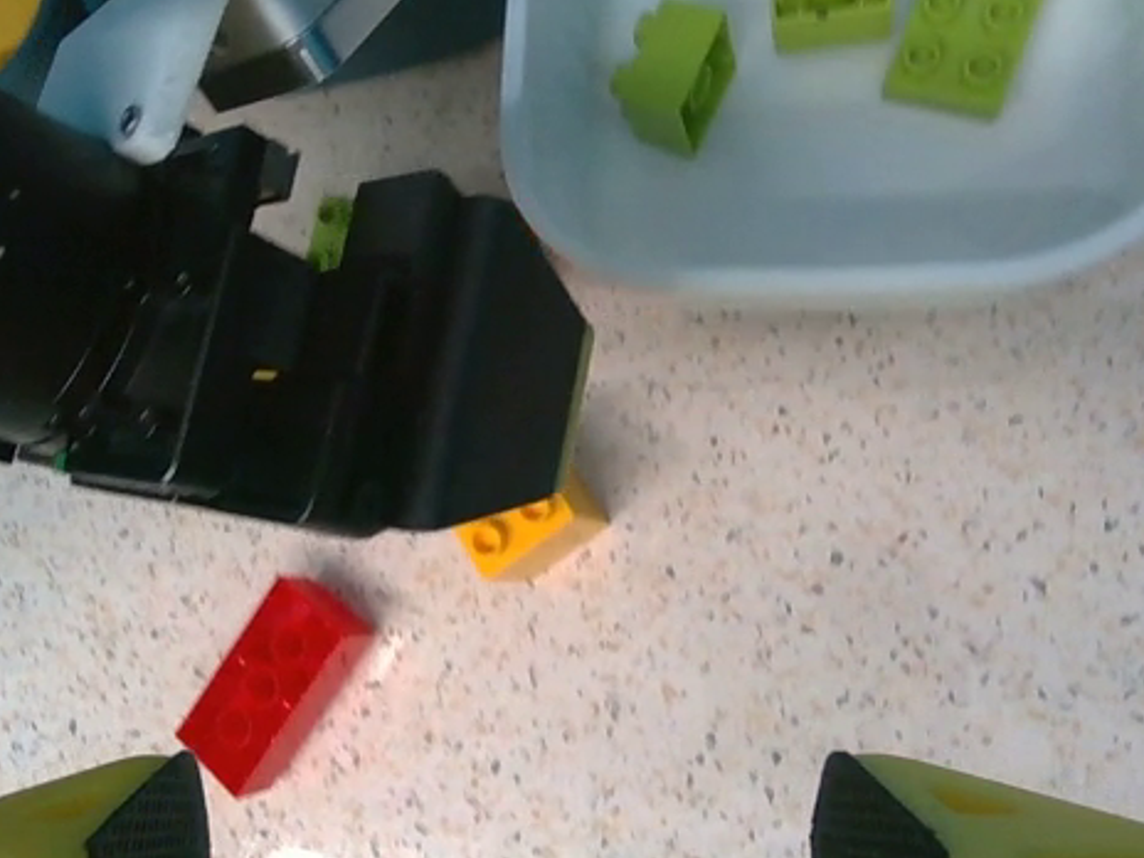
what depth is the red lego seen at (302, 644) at 29.9 centimeters.
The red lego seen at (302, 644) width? 3.5 centimeters, roughly.
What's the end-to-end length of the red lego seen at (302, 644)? About 6.6 centimeters, I think.
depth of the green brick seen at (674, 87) Looks like 26.9 centimeters.
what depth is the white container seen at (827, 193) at I'd estimate 27.9 centimeters.
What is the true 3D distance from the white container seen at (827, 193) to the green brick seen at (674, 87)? Just about 5.5 centimeters.
